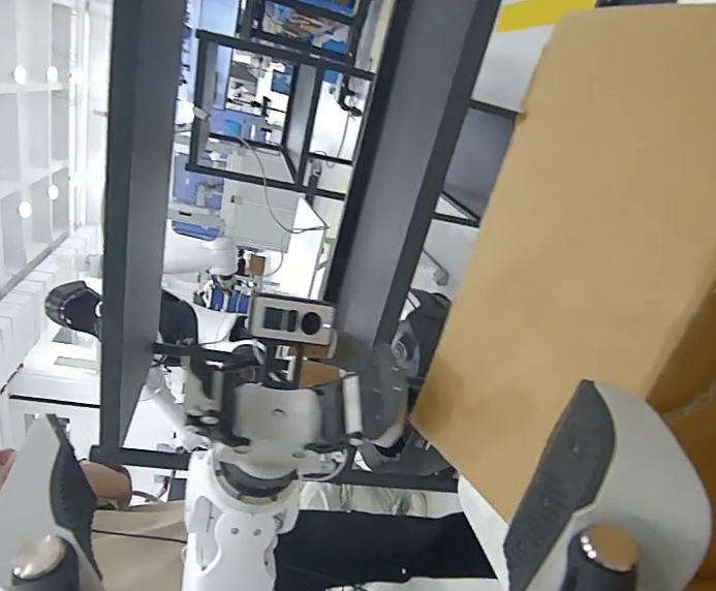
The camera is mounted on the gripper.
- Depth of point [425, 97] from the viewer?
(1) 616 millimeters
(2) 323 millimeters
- 1
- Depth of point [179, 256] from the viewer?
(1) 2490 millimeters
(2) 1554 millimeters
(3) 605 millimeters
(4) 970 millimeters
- 2
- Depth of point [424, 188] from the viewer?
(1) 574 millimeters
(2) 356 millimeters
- 1
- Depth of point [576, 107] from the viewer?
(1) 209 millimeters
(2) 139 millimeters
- 1
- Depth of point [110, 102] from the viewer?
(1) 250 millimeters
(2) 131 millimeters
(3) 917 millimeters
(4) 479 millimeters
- 4
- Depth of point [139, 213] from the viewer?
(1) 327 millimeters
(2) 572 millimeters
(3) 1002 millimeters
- 2
